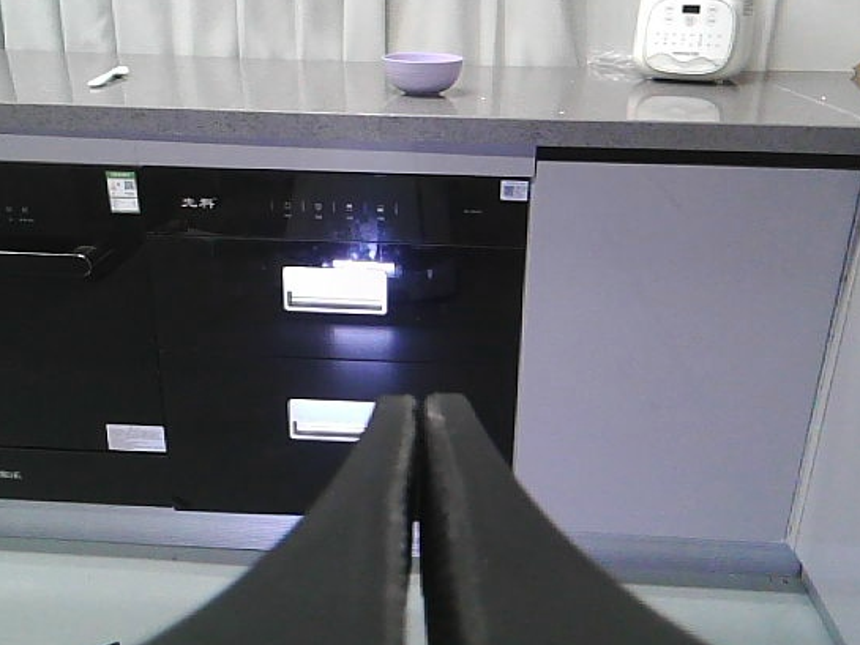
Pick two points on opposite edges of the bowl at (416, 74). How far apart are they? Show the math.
True span ≈ 11.5 cm
Opposite edges: (385, 74), (458, 74)
Span in pixels = 458 - 385 = 73 px
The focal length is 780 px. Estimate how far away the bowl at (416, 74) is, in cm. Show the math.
Distance from the camera = focal length × true span / span in pixels = 780 × 11.5 / 73 = 122.9 cm
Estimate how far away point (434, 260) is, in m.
1.197
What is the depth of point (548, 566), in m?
0.074
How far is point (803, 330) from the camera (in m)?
1.189
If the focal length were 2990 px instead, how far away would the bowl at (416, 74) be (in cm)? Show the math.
Distance from the camera = focal length × true span / span in pixels = 2990 × 11.5 / 73 = 471.0 cm
